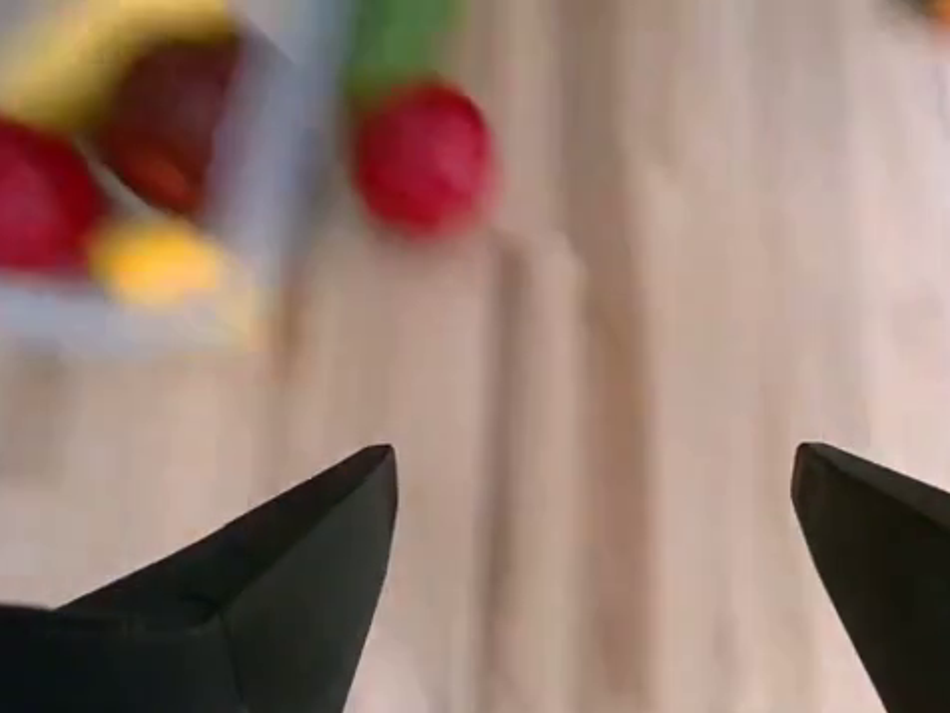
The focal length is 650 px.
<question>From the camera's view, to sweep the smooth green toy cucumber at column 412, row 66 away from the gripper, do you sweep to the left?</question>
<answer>Yes.</answer>
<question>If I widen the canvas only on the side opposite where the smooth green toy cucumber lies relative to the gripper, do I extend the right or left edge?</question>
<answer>Right.</answer>
